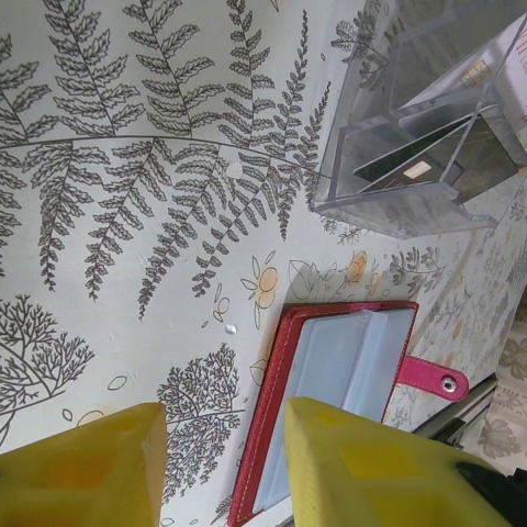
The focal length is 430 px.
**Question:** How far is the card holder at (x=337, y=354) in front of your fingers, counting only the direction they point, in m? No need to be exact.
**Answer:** 0.10 meters.

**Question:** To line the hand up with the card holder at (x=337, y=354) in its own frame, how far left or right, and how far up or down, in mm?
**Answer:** 56 millimeters to the right; 59 millimeters down.

